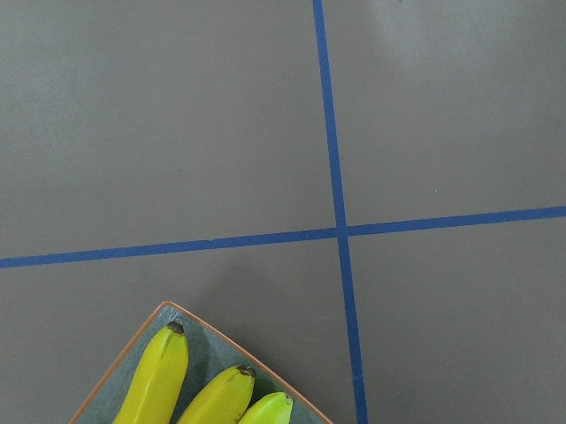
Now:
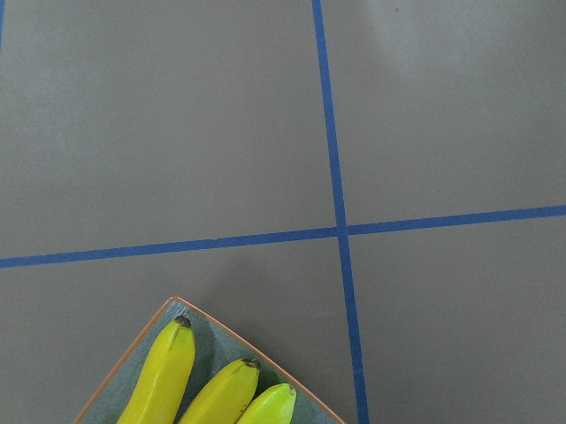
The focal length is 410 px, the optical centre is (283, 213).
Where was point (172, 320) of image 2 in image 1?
[165, 325]
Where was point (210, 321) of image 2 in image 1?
[204, 326]
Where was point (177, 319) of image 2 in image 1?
[169, 325]
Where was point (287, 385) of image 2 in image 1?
[284, 394]
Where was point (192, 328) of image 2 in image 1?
[185, 333]
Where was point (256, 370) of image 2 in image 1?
[251, 378]
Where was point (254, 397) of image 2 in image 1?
[249, 405]
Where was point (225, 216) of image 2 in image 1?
[220, 216]
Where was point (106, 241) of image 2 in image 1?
[99, 242]
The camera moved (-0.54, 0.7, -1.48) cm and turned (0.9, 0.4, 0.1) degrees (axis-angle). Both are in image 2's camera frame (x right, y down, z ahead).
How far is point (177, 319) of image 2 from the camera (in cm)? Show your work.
In image 1: (169, 325)
Lens distortion: small
Corrected for the turn = (169, 325) rotated by (-0.9, -0.4, -0.1) degrees = (166, 332)
Parallax in y = 332 − 319 = 13 px
Pixels from centre = 332 − 213 = 119 px
Depth = (focal length × move down − pixels from centre × move ahead) ÷ parallax = (410 × 0.7 − 119 × (-1.48)) ÷ 13 = (287 − (-176.12)) ÷ 13 = 463.12 ÷ 13 = 35.6 cm
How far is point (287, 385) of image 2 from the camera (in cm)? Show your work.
In image 1: (284, 394)
Lens distortion: small
Corrected for the turn = (284, 394) rotated by (-0.9, -0.4, -0.1) degrees = (281, 402)
Parallax in y = 402 − 385 = 17 px
Pixels from centre = 402 − 213 = 189 px
Depth = (focal length × move down − pixels from centre × move ahead) ÷ parallax = (410 × 0.7 − 189 × (-1.48)) ÷ 17 = (287 − (-279.72)) ÷ 17 = 566.72 ÷ 17 = 33.3 cm
